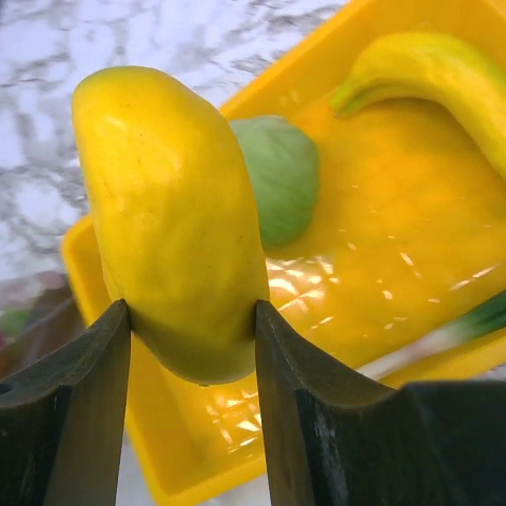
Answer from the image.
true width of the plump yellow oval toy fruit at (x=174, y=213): 5.1 centimeters
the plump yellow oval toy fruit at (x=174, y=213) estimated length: 11.2 centimeters
